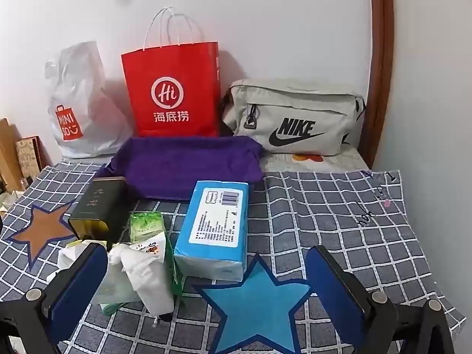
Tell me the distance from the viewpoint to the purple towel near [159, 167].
54.9 centimetres
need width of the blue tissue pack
9.0 centimetres
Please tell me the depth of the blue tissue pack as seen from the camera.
29.4 centimetres
